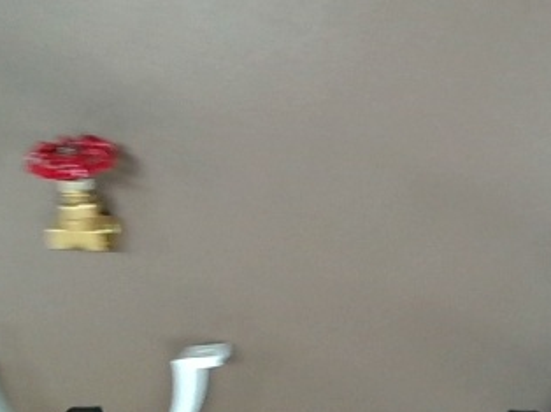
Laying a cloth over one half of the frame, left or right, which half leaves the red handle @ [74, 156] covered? left
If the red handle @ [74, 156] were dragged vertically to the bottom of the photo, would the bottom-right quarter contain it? no
